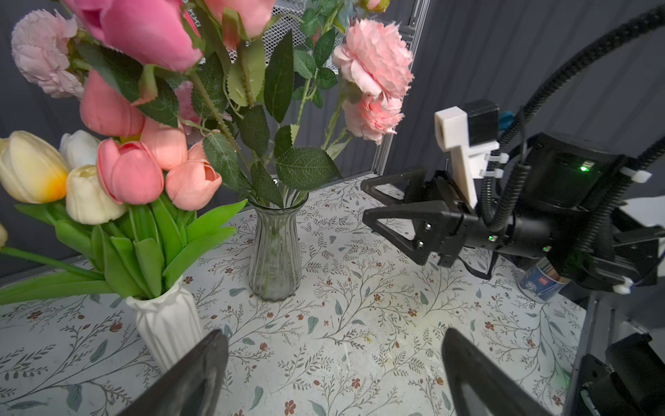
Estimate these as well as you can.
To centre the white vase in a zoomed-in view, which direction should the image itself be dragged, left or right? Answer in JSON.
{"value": "right"}
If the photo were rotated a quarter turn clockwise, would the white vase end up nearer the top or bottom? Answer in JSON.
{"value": "top"}
